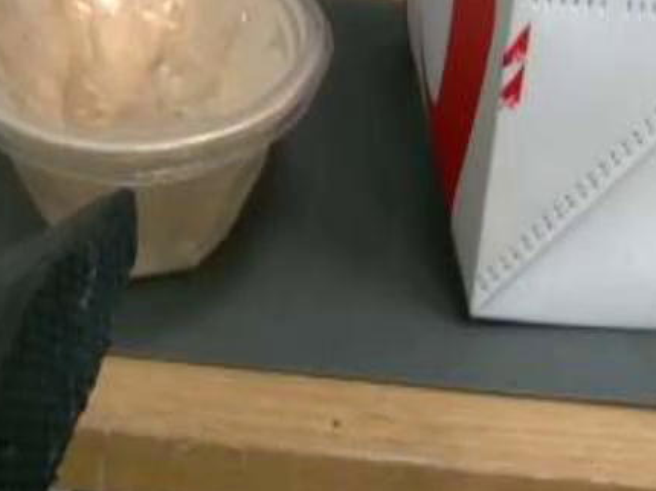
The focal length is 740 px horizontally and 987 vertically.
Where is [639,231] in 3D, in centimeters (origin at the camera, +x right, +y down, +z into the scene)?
(11.9, -0.4, 27.5)

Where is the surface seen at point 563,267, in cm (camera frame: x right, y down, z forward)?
(9.1, 0.6, 28.0)

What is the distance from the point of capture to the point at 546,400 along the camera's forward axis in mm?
268

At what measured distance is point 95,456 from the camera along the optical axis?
0.825ft

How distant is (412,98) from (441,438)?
8.71 inches

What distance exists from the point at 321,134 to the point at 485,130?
145mm

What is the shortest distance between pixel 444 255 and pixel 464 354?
53mm

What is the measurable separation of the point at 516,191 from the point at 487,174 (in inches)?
0.45

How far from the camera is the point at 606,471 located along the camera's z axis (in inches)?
9.66

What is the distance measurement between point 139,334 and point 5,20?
0.129m

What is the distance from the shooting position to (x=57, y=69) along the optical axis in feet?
1.135

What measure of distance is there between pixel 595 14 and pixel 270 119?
11.6 cm

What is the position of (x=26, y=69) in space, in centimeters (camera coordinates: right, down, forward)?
(-12.9, -5.7, 32.2)

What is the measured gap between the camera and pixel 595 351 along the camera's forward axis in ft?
0.938

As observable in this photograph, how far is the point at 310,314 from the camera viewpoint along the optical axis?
293 mm

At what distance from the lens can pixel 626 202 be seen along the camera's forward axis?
0.270m

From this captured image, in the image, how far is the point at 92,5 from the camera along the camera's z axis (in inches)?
14.90

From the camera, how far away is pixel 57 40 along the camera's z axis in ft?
1.164
